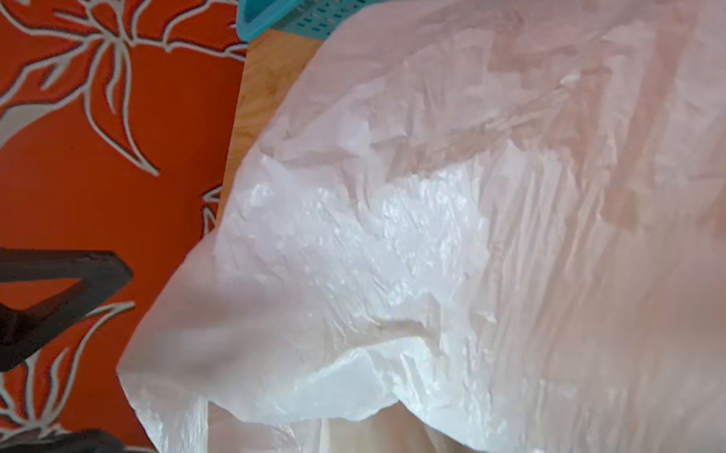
proximity winner pixel (69,348) vs pixel (610,45): Pixel (610,45)
pixel (64,440) to pixel (329,161) dist: 12 cm
3D dist pixel (69,348) to pixel (610,265): 69 cm
sensor-to-pixel (428,179) distance: 17 cm
pixel (329,161) range from camera: 21 cm
pixel (406,99) range from camera: 20 cm
pixel (64,440)/pixel (610,265) farther from lens: Pixel (64,440)
